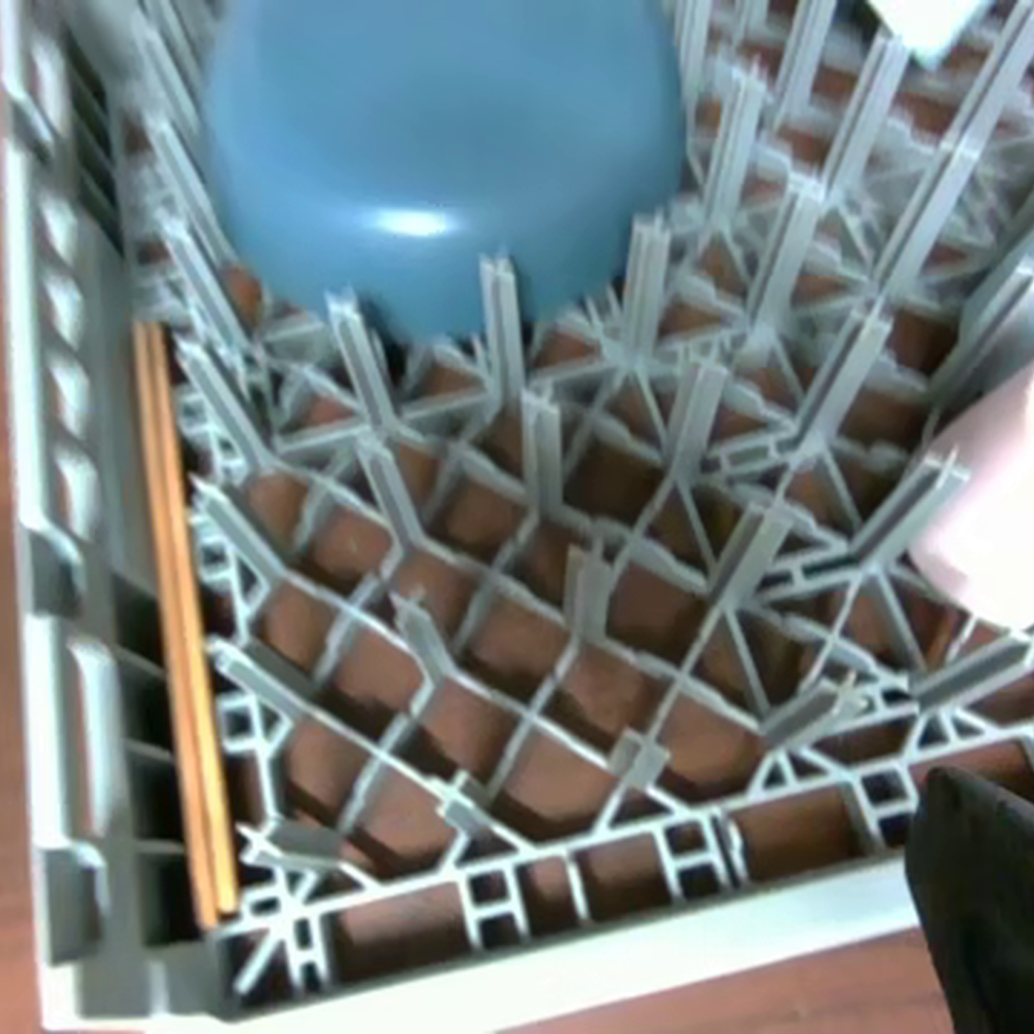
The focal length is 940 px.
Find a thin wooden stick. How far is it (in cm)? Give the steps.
Position in the image: (179, 604)
Edges: (142, 329), (220, 921)
Size in the image = √((220 − 142)² + (921 − 329)²) = 597 px
Physical size ≈ 23.7 cm
Distance from the camera = focal length × physical size / size in the image = 940 × 23.7 / 597 = 37.3 cm
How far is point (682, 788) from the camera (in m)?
0.323
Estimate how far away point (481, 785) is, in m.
0.321
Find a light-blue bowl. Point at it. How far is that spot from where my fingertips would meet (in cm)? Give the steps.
Where the fingertips would meet: at (434, 856), depth ≈ 9.5 cm
Light-blue bowl: at (440, 133), depth ≈ 32.6 cm
Ahead = object depth − fingertip depth = 32.6 − 9.5 = 23.1 cm
Right of the fingertips ≈ 0.2 cm
Down from the fingertips ≈ -16.8 cm
Total distance = √(ahead² + right² + down²) = √(23.1² + 0.2² + (-16.8)²) = 28.6 cm
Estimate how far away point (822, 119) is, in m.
0.411
